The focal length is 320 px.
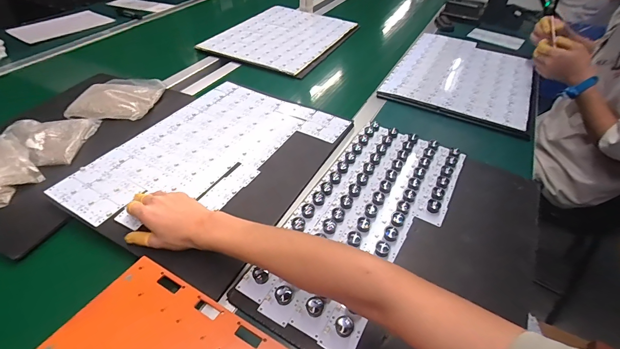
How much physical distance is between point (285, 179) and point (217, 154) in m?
0.156

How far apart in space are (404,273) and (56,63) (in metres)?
1.204

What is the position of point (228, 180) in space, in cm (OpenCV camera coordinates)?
(-14.8, 1.1, 59.0)

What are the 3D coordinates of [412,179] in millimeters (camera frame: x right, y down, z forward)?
(185, 10, 583)

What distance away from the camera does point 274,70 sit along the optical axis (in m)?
0.918

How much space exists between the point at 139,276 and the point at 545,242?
154.2 cm

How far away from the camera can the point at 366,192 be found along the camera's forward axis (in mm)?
581

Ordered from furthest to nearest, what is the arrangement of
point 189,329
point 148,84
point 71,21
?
1. point 71,21
2. point 148,84
3. point 189,329

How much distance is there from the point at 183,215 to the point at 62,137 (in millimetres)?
401

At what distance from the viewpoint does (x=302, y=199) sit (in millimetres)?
565

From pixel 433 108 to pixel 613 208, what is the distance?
661mm

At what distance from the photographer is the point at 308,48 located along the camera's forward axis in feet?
3.369

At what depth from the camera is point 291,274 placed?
0.370 m

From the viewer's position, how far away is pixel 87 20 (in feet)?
3.894

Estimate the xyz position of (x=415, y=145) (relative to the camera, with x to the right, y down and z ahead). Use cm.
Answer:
(22.5, -6.2, 69.1)

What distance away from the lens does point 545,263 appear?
113.8cm

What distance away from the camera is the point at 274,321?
419 mm

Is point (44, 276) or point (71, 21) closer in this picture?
point (44, 276)

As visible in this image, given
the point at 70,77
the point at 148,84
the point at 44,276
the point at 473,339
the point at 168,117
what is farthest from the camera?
the point at 70,77

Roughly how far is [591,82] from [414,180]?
567 millimetres

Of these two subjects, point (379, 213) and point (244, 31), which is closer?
point (379, 213)

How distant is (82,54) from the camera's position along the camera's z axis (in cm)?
106.1

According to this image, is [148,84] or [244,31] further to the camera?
[244,31]
